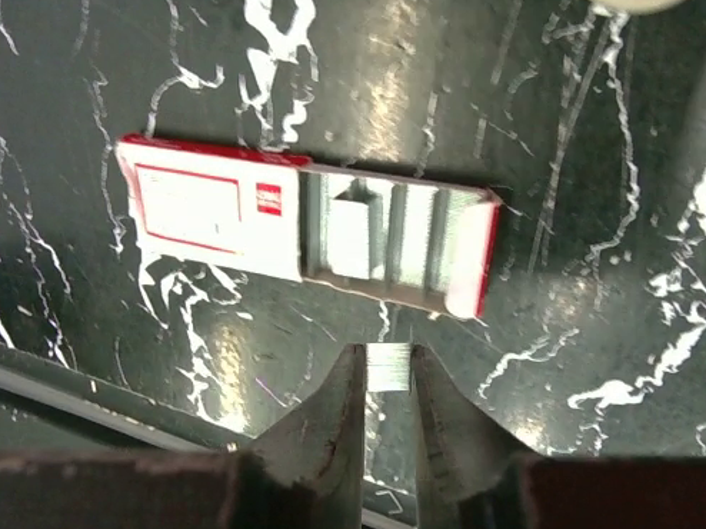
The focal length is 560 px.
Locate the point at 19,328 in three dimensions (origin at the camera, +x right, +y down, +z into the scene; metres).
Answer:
(-0.161, 0.031, 0.281)

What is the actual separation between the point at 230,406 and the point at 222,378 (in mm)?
15

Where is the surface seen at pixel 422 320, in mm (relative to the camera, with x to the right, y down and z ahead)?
(24, 19, 189)

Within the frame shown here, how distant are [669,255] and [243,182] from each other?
0.420ft

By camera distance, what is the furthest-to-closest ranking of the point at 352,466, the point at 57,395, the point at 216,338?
the point at 57,395, the point at 216,338, the point at 352,466

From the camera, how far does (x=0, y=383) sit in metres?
0.317

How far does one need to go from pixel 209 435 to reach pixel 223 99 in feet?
0.508

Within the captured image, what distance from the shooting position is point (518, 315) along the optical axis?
17.4 centimetres

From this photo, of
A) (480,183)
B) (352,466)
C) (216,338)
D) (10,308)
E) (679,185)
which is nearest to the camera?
(352,466)

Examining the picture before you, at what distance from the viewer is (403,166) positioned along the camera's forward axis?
0.169 metres

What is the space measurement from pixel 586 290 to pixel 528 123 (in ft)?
0.173

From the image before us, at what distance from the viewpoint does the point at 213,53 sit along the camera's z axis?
0.179 meters

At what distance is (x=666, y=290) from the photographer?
0.153 metres

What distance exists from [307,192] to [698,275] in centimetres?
11.6

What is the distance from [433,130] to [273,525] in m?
0.134

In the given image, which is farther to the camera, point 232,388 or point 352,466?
point 232,388

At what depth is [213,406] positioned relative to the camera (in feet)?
0.820

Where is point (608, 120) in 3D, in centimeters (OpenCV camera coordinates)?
(6.6, -3.7, 14.2)

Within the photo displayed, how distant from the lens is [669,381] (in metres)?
0.163

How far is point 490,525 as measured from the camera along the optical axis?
44mm

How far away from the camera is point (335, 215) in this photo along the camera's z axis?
0.575ft

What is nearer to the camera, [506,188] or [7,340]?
[506,188]

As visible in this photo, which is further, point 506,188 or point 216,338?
point 216,338
